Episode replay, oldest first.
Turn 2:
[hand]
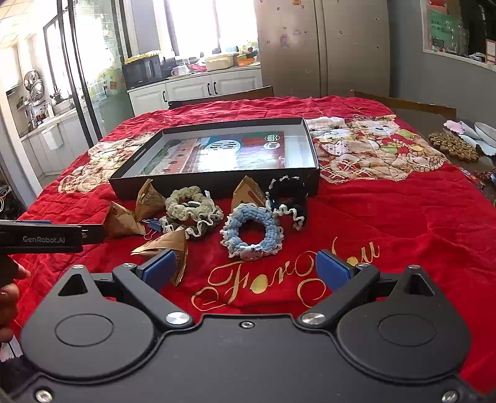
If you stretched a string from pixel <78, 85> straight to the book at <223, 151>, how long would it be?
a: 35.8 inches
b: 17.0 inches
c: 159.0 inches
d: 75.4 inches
d

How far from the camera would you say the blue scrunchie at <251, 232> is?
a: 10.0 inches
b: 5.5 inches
a

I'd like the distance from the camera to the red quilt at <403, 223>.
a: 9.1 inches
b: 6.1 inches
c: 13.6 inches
a

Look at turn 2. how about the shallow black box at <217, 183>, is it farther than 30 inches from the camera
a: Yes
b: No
b

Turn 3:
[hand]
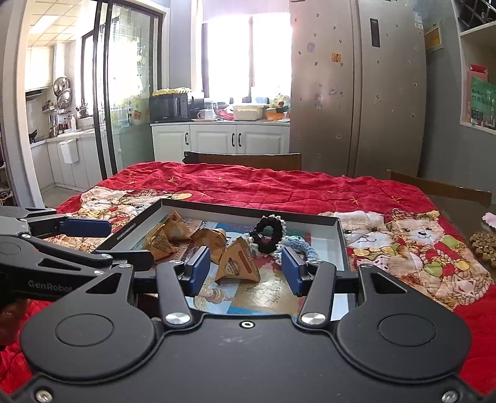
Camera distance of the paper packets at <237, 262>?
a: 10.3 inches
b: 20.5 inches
a

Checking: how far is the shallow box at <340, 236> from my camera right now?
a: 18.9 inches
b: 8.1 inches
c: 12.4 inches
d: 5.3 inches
c

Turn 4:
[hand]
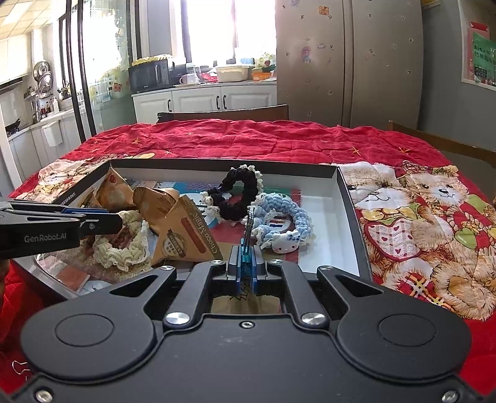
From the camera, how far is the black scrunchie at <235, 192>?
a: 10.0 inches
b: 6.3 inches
a

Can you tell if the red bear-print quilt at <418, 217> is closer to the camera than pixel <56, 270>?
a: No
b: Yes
a

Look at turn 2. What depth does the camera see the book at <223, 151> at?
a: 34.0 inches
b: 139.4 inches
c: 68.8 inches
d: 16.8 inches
d

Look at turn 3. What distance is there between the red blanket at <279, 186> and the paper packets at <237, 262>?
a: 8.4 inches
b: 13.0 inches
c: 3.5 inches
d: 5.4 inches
b

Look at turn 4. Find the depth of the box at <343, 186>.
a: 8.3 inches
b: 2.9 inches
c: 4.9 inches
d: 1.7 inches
a

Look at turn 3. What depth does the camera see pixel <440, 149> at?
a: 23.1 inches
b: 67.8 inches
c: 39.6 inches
c

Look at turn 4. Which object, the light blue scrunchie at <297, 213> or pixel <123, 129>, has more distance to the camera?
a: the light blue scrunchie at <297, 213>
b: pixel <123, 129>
b

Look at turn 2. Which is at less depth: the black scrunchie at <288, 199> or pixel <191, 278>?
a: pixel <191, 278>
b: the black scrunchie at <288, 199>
a

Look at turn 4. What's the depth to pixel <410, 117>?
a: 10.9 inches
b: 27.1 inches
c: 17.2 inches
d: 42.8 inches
d

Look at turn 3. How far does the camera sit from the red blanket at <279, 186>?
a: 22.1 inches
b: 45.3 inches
a

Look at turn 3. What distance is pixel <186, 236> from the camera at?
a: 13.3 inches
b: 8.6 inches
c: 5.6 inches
a

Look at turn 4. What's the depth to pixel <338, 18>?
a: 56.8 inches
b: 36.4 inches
b

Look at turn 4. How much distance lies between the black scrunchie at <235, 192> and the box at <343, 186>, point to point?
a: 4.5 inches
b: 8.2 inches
a

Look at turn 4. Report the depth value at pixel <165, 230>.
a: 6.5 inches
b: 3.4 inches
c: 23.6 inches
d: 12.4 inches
a

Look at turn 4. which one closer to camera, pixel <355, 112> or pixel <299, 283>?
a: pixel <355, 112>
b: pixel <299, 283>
b

